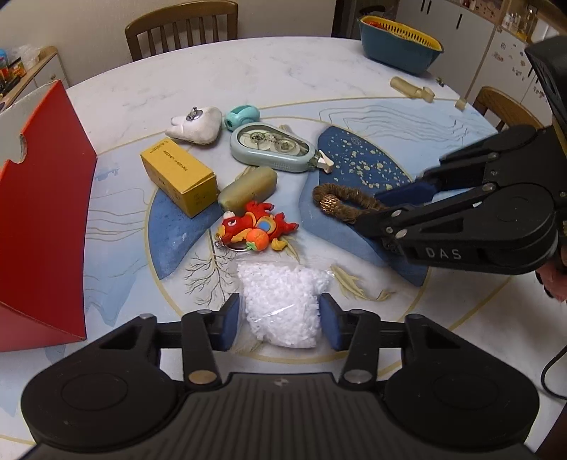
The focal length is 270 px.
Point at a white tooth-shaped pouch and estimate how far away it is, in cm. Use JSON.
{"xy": [195, 126], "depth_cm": 23.2}
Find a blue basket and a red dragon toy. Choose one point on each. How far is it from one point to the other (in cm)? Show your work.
Blue basket: at (400, 44), depth ~ 33.9 cm
Red dragon toy: at (257, 228), depth ~ 18.4 cm
Difference across the image ~ 40.0 cm
Depth difference = 33.9 - 18.4 = 15.5 cm
Total distance = sqrt(difference across the image**2 + depth difference**2) = sqrt(40.0**2 + 15.5**2) = 42.9 cm
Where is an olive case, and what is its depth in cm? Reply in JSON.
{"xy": [248, 188], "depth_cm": 19.5}
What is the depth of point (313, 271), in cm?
15.9
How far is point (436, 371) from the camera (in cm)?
5.5
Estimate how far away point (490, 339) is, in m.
0.157
